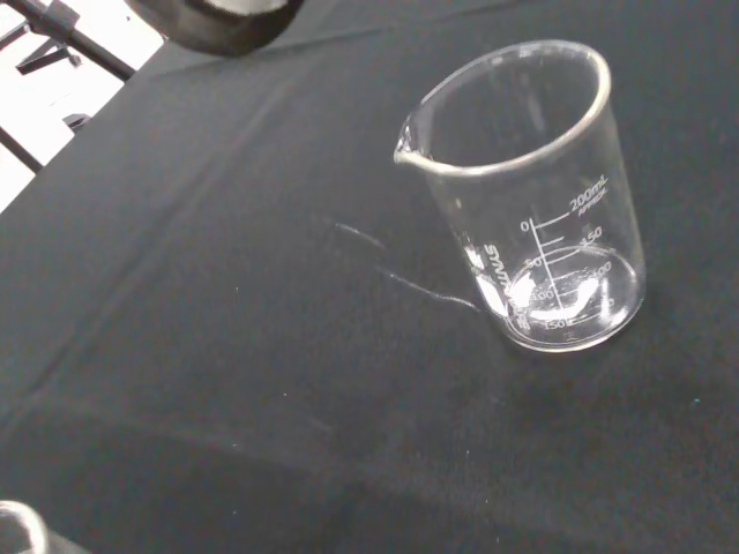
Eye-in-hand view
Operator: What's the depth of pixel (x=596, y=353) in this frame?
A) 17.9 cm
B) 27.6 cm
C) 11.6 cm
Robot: B
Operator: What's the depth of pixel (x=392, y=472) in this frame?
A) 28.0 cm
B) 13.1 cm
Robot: A
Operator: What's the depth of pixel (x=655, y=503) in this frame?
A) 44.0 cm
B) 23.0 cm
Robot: B
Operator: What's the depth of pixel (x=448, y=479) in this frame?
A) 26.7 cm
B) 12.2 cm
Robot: A
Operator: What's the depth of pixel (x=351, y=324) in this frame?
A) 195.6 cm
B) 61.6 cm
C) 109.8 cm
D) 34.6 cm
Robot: D
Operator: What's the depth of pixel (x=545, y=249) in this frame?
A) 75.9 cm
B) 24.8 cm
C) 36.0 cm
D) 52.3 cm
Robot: B
